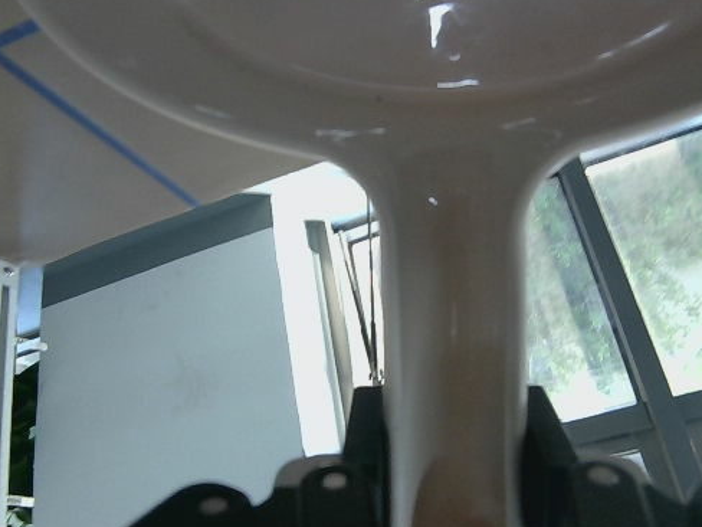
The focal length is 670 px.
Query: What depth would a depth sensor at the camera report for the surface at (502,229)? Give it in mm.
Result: 138
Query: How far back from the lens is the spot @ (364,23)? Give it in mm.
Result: 187
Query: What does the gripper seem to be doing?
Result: Holding a glossy pale object
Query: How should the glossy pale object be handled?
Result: Grip its narrow part gently but firmly
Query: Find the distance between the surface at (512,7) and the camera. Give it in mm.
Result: 181
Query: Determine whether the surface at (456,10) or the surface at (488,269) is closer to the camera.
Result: surface at (488,269)
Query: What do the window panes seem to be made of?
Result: Glass
